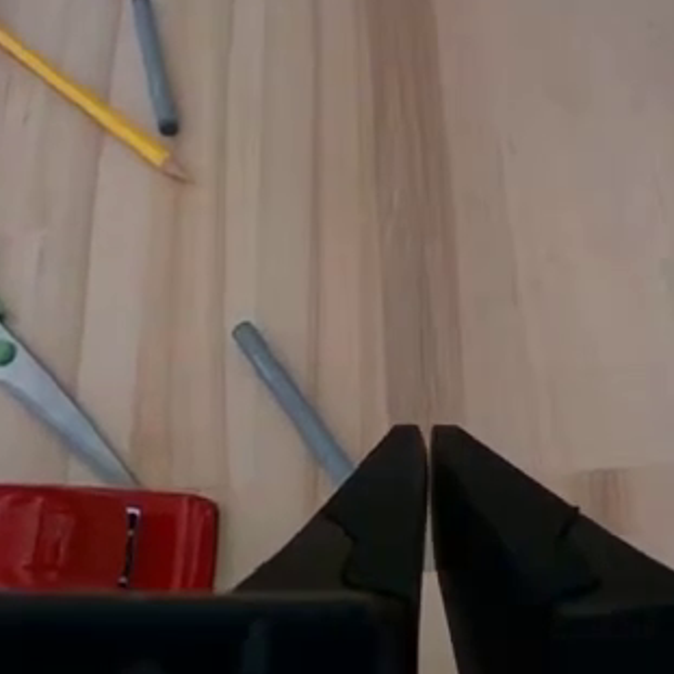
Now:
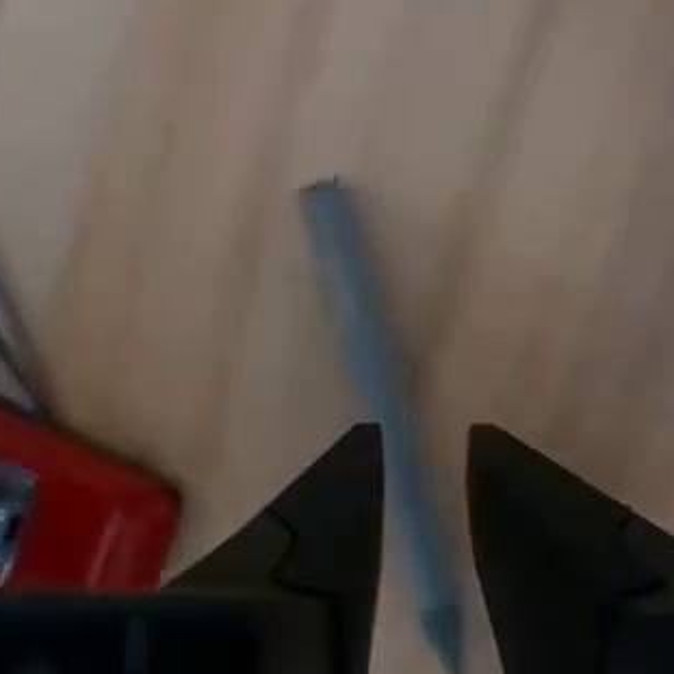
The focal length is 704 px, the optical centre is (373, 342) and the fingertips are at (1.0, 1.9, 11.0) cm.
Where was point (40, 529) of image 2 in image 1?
[144, 541]
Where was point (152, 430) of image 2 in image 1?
[194, 479]
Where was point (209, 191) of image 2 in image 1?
[193, 354]
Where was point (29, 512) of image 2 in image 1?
[138, 528]
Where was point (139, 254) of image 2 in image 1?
[168, 396]
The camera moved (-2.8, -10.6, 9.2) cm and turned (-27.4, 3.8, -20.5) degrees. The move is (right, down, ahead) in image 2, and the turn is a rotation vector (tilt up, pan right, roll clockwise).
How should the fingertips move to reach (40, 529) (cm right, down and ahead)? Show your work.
Same point in image 1: (144, 541)
Lens distortion: small
Without the rotation = (144, 541) rotated by (27.4, -3.8, 20.5) degrees = (93, 99)
Shift in y = 99 − 529 = -430 px
Pixels from centre = 99 − 342 = -243 px
Depth = (focal length × move down − pixels from centre × move ahead) ÷ shift = (704 × (-10.6) − (-243) × 9.2) ÷ (-430) = (-7462.4 − (-2235.6)) ÷ (-430) = -5226.8 ÷ (-430) = 12.2 cm
Right of the camera = (x − centre x) × depth ÷ focal length = (40 − 373) × 12.2 ÷ 704 = -5.8 cm
Down from the camera = (y − centre y) × depth ÷ focal length = (529 − 342) × 12.2 ÷ 704 = 3.2 cm
Offset = (right, down, depth) − fingertips = (-5.8, 3.2, 12.2) − (1.0, 1.9, 11.0) = (-6.8, 1.3, 1.2) cm
Is that point where the fingertips would close? no
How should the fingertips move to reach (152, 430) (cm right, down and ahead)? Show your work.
Same point in image 1: (194, 479)
Lens distortion: small
Without the rotation = (194, 479) rotated by (27.4, -3.8, 20.5) degrees = (158, 54)
Shift in y = 54 − 430 = -376 px
Pixels from centre = 54 − 342 = -288 px
Depth = (focal length × move down − pixels from centre × move ahead) ÷ shift = (704 × (-10.6) − (-288) × 9.2) ÷ (-376) = (-7462.4 − (-2649.6)) ÷ (-376) = -4812.8 ÷ (-376) = 12.8 cm
Right of the camera = (x − centre x) × depth ÷ focal length = (152 − 373) × 12.8 ÷ 704 = -4.0 cm
Down from the camera = (y − centre y) × depth ÷ focal length = (430 − 342) × 12.8 ÷ 704 = 1.6 cm
Offset = (right, down, depth) − fingertips = (-4.0, 1.6, 12.8) − (1.0, 1.9, 11.0) = (-5.0, -0.3, 1.8) cm
Is that point where the fingertips would close? no
